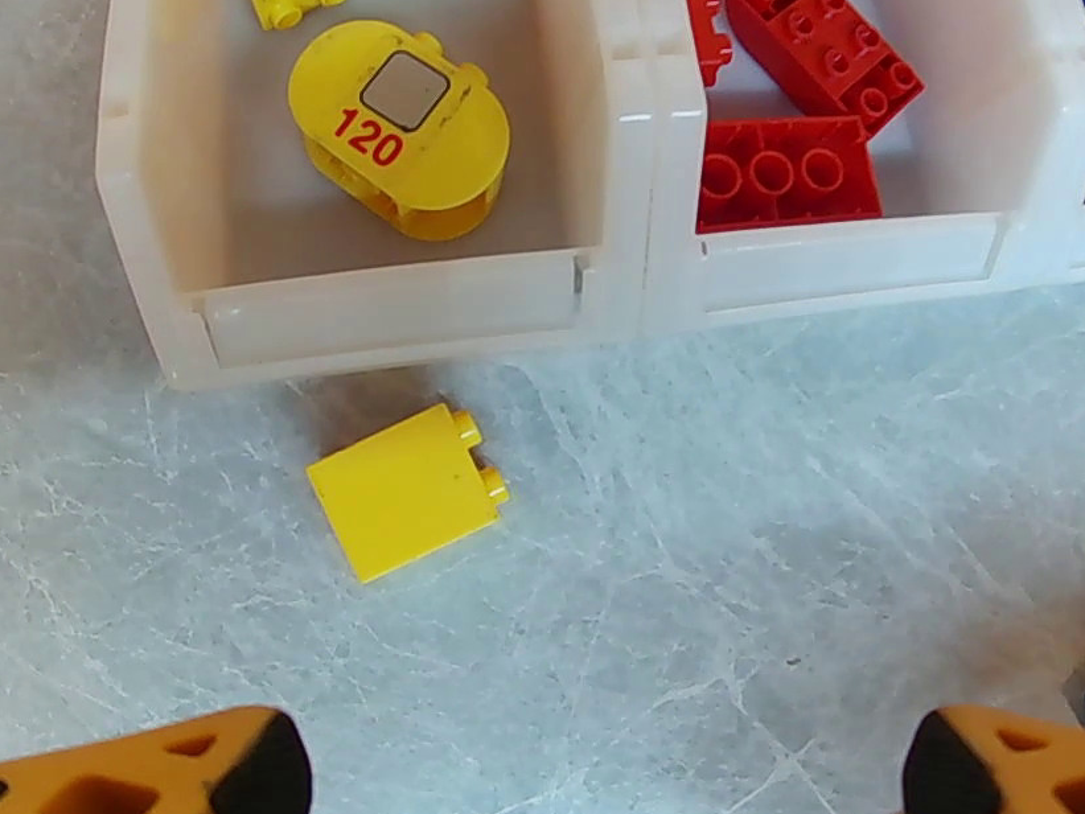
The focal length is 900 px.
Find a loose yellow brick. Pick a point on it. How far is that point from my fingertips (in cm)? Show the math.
Where the fingertips would meet: pixel (537, 715), depth ≈ 9.2 cm
Loose yellow brick: pixel (409, 493), depth ≈ 20.8 cm
Forward = object depth - fingertip depth = 20.8 - 9.2 = 11.6 cm
Right of the fingertips ≈ -3.7 cm
Down from the fingertips ≈ -0.1 cm
Distance = √(forward² + right² + down²) = √(11.6² + (-3.7)² + (-0.1)²) = 12.2 cm
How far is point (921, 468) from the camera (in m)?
0.261
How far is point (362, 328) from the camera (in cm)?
20.6
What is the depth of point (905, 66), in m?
0.259
